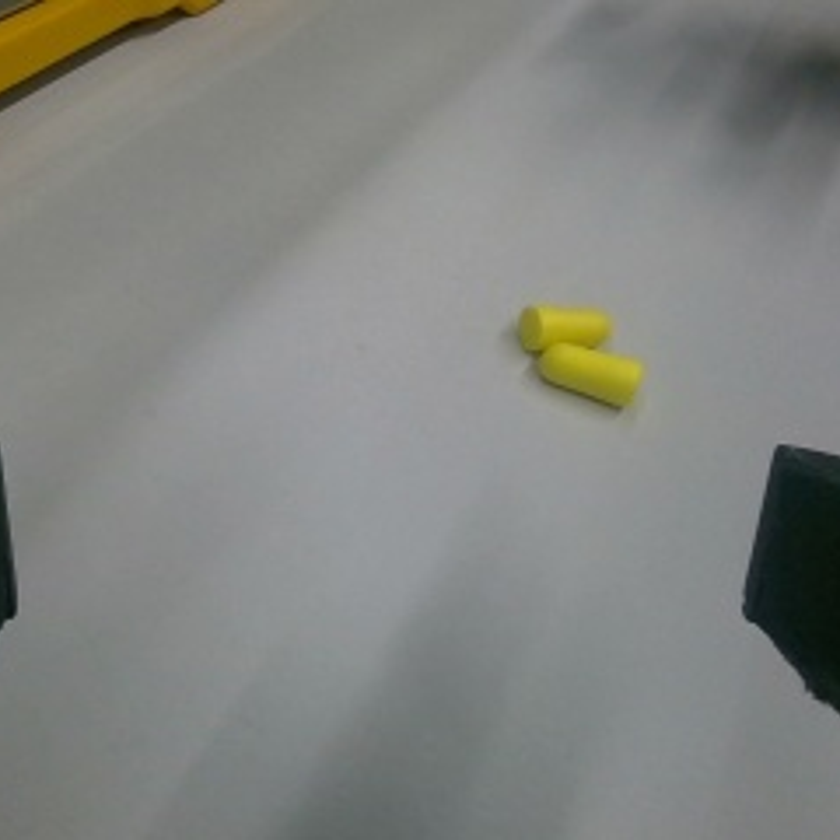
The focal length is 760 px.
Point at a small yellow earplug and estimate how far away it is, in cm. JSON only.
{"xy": [596, 376], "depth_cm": 19.5}
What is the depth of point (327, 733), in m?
0.144
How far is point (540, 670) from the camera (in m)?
0.155
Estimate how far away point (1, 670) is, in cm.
14.5
